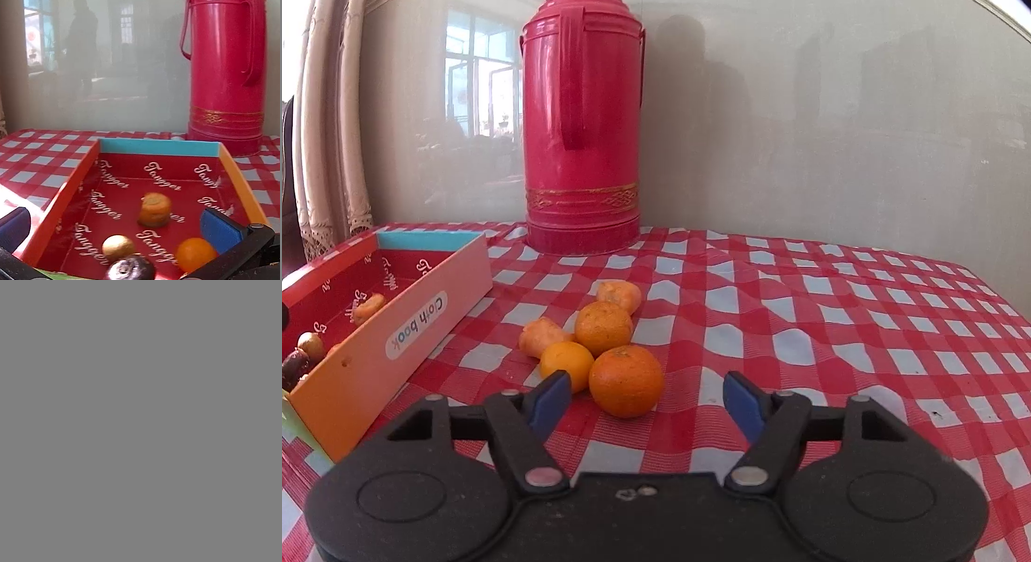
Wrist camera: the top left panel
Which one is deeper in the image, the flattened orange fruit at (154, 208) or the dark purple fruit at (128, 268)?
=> I'd go with the flattened orange fruit.
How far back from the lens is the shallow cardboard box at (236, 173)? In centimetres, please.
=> About 24.4 cm from the camera.
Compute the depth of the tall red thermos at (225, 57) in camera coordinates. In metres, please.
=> I'd say 0.368 m.
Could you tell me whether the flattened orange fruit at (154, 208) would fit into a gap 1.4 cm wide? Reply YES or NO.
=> NO
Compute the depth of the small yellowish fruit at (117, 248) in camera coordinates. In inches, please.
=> Around 7.7 in.
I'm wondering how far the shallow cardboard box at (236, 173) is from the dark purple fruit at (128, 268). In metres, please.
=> The distance is about 0.148 m.
